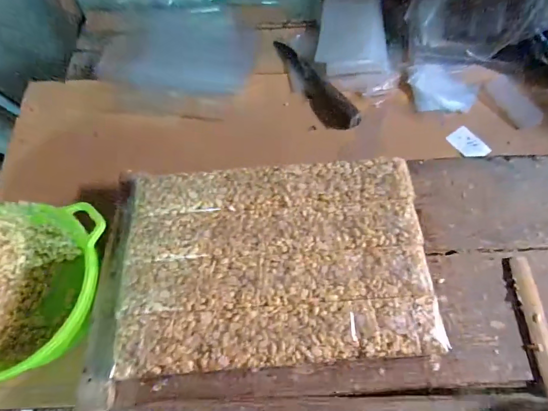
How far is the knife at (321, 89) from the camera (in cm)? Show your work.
Opposite edges: (272, 42), (356, 126)
Physical size across the line of sight ≈ 21.3 cm
Size in pixels = sqrt((356 - 272)^2 + (126 - 42)^2) = 119 px
Focal length ≈ 370 px
Depth = focal length * physical size / size in pixels = 370 * 21.3 / 119 = 66.2 cm
